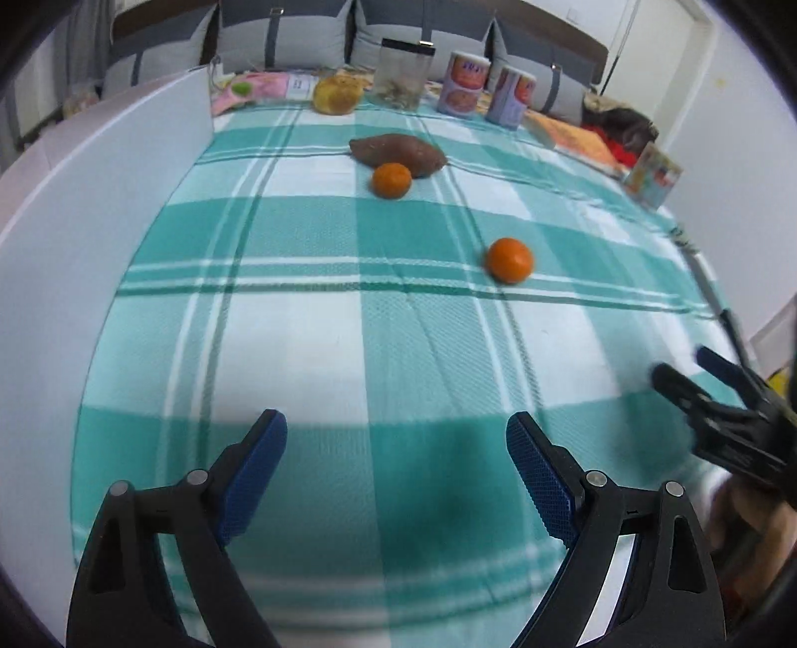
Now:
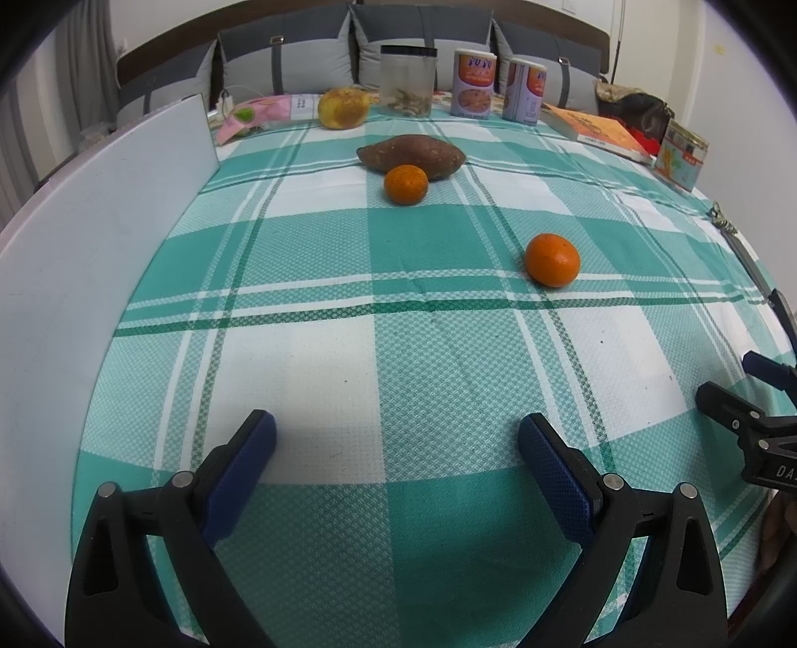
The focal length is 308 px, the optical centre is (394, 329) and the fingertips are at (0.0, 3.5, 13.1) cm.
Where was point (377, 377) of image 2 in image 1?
[362, 342]
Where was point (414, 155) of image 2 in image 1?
[402, 154]
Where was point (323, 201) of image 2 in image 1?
[316, 185]
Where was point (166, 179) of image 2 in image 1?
[170, 149]
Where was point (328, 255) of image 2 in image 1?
[321, 237]
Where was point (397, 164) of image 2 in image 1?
[386, 161]
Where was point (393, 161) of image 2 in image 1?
[383, 158]
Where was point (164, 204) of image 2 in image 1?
[166, 172]
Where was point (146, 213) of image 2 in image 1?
[151, 180]
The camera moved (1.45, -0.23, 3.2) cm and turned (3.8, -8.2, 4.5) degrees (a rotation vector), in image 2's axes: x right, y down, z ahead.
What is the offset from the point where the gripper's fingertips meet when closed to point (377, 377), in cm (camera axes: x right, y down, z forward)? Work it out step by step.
In image 1: (362, 342)
Lens distortion: small
Corrected for the turn = (362, 342) rotated by (-3.8, 8.2, -4.5) degrees = (408, 363)
Parallax in x = 408 - 377 = 31 px
Pixels from centre = 408 - 394 = 14 px
Depth = (focal length * move right - pixels from centre * move ahead) / parallax = (308 * 1.45 - 14 * 3.2) / 31 = (446.6 - 44.8) / 31 = 401.8 / 31 = 13.0 cm
Right of the camera = (x - centre x) * depth / focal length = (377 - 394) * 13.0 / 308 = -0.7 cm
Down from the camera = (y - centre y) * depth / focal length = (377 - 329) * 13.0 / 308 = 2.0 cm
Offset = (right, down, depth) - fingertips = (-0.7, 2.0, 13.0) - (0.0, 3.5, 13.1) = (-0.7, -1.5, -0.1) cm
Between the fingers? maybe
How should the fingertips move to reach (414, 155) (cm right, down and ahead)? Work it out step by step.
In image 1: (402, 154)
Lens distortion: too large to triangulate
Depth ~ 21.2 cm
Right of the camera ~ 1.5 cm
Down from the camera ~ -13.5 cm
Offset = (right, down, depth) - fingertips = (1.5, -13.5, 21.2) - (0.0, 3.5, 13.1) = (1.5, -17.0, 8.1) cm
Between the fingers? no
